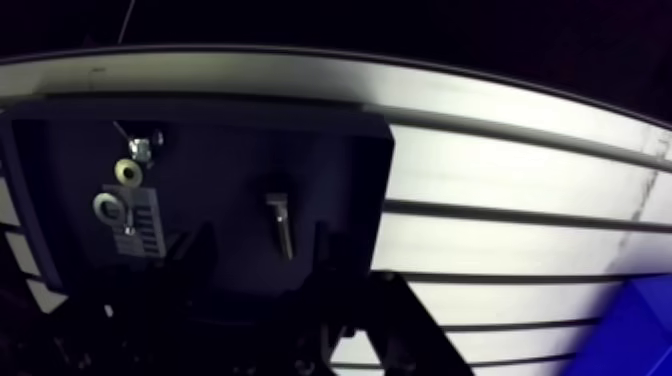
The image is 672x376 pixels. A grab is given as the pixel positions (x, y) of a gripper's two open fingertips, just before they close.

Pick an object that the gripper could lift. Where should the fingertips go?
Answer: [[255, 219], [317, 221]]

